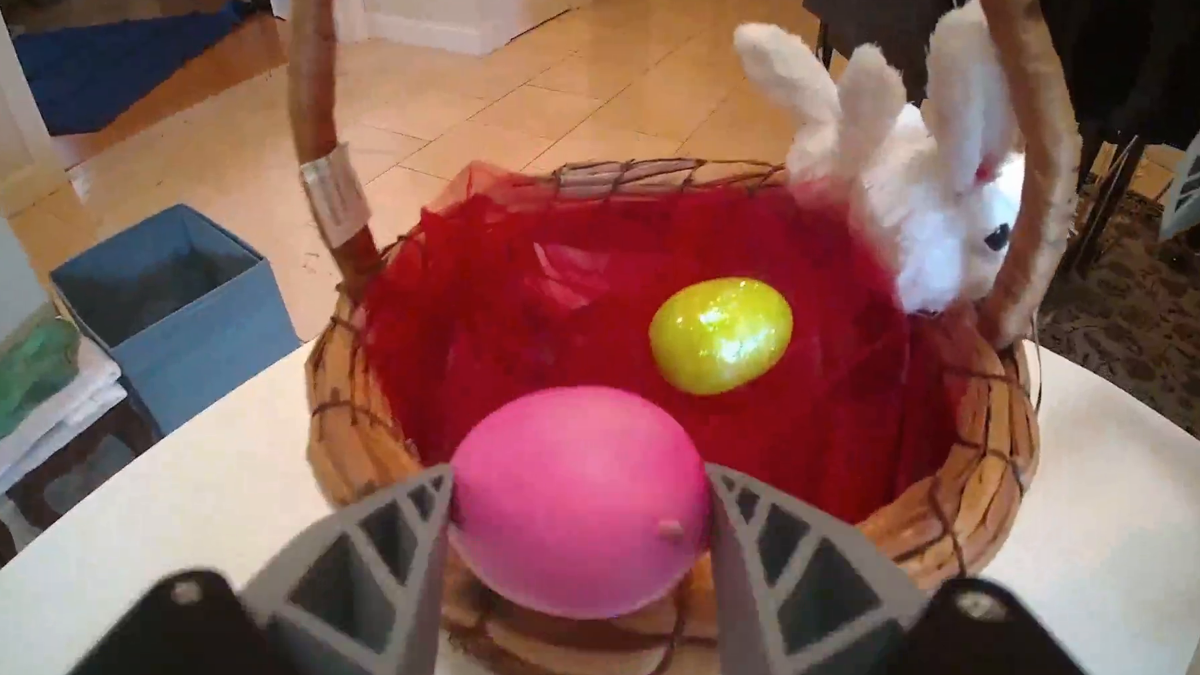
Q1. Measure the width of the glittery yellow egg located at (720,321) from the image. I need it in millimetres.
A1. 44 millimetres.

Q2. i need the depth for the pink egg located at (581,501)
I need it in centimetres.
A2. 11.0 centimetres.

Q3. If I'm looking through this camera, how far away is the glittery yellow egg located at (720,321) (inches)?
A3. 7.5 inches.

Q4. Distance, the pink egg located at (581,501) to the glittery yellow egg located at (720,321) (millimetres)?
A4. 95 millimetres.

